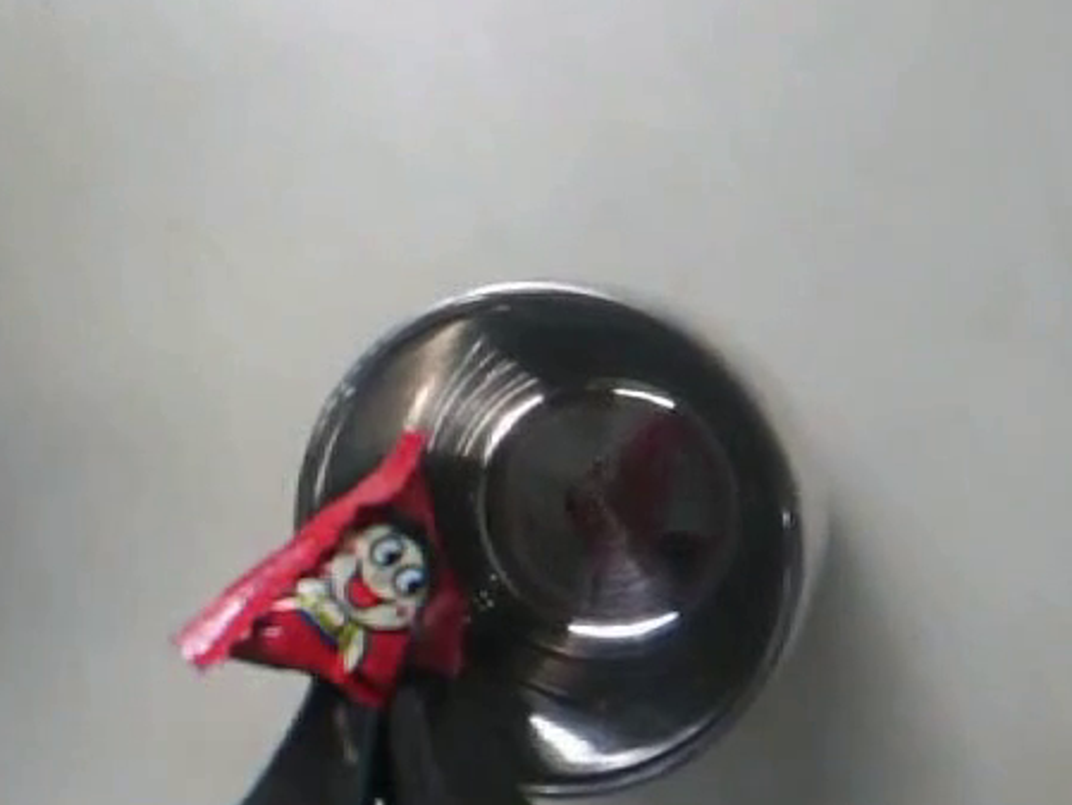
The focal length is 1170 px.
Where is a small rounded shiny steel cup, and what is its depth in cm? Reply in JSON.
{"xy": [631, 538], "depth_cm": 19.9}
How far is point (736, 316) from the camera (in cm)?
21.5
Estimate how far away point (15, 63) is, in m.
0.267
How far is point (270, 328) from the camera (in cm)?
24.6
